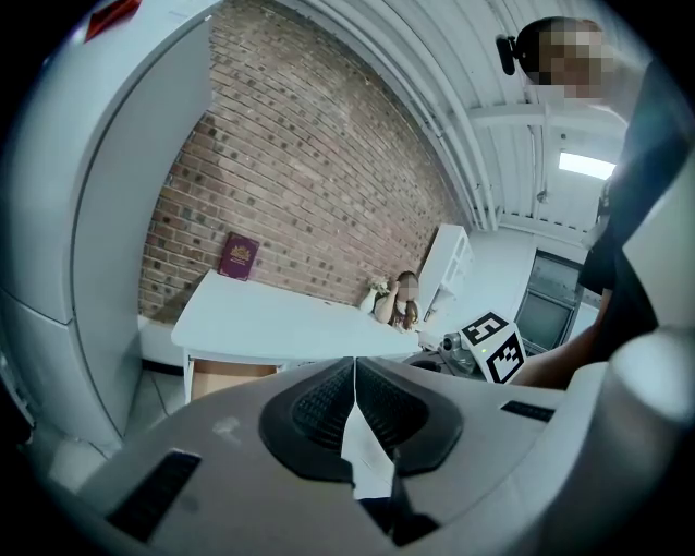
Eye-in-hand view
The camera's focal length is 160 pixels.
Depth reading at the point at x=307, y=335? Roughly 62 centimetres.
Between the point at x=214, y=171 and the drawer, which is nearer the lens? The drawer.
Is it more than 300 centimetres from the camera to the point at x=337, y=276? (yes/no) No.
